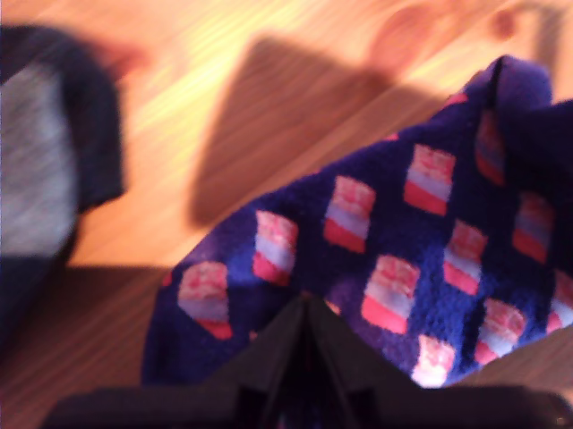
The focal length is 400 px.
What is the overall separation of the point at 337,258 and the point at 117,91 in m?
0.096

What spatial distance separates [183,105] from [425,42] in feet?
0.306

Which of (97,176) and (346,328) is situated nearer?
(346,328)

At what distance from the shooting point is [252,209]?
12.6cm

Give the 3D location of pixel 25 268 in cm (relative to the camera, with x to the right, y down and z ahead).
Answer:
(-7.3, 1.3, 11.0)

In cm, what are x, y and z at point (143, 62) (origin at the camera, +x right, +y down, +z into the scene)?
(-5.4, -5.7, 14.4)

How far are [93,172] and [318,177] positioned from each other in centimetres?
7.0

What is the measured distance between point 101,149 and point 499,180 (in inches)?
5.02

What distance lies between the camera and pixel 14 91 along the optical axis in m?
0.103

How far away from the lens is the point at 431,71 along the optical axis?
15.4 centimetres

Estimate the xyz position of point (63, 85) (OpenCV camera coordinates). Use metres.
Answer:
(-0.065, -0.038, 0.114)

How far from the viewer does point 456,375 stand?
4.91 inches

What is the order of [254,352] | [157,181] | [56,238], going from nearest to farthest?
[254,352]
[56,238]
[157,181]

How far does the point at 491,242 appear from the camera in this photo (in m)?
0.131

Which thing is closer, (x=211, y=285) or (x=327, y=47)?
(x=211, y=285)

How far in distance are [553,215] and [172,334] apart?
12.7 centimetres

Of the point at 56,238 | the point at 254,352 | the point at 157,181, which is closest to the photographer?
the point at 254,352

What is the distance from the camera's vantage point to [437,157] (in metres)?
0.131

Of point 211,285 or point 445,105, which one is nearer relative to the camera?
point 211,285

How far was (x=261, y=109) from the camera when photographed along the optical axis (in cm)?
14.7

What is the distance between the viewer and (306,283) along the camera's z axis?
0.408 feet

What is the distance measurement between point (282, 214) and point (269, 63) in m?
0.060

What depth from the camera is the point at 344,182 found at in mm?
129
